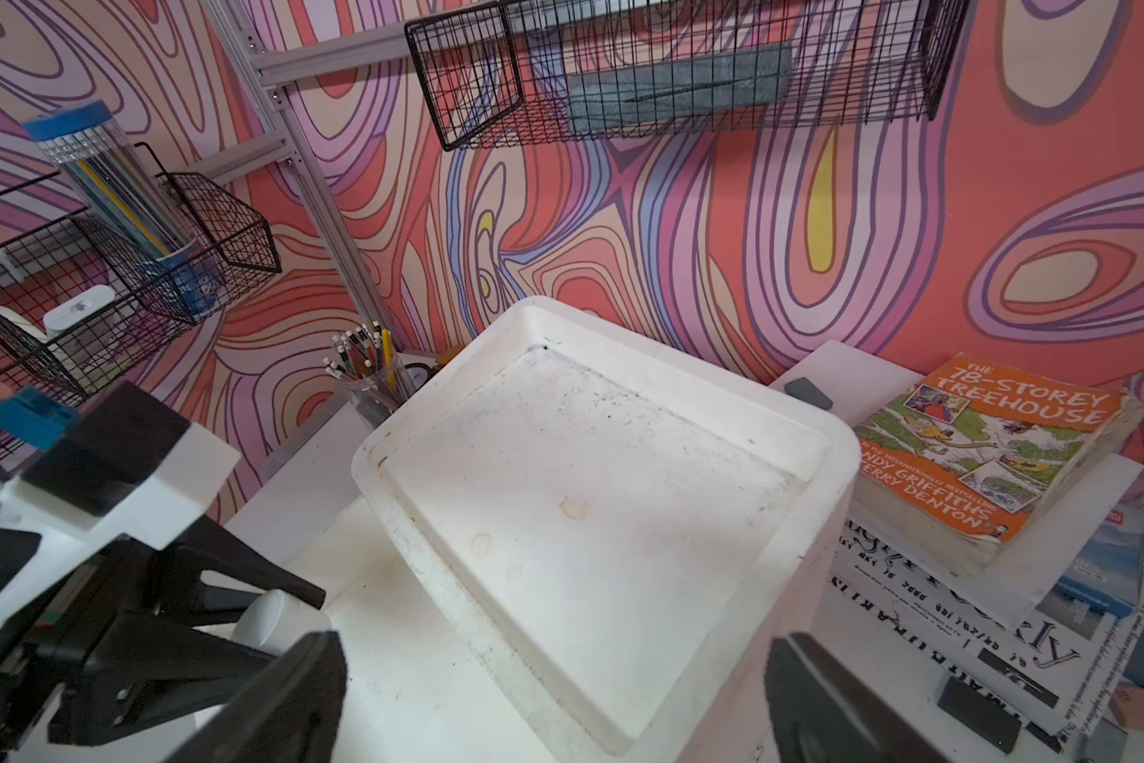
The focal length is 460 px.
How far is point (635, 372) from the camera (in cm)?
32.6
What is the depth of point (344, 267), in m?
0.84
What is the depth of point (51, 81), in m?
0.51
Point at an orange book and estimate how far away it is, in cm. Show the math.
Position in the image: (980, 444)
Edge pixels: (930, 374), (1049, 506)
Span in the image = √((1049 − 930)² + (506 − 374)²) = 178 px
Actual span ≈ 14.8 cm
Depth = focal length × actual span / span in the image = 460 × 14.8 / 178 = 38.2 cm
